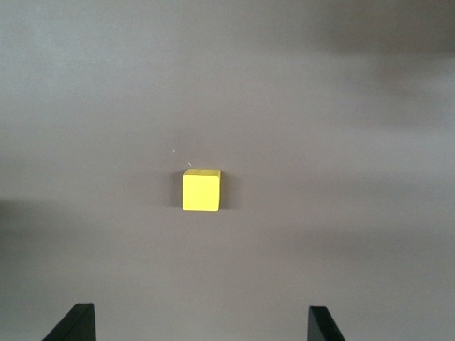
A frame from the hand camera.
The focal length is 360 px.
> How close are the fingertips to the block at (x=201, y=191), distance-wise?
~33.3 centimeters
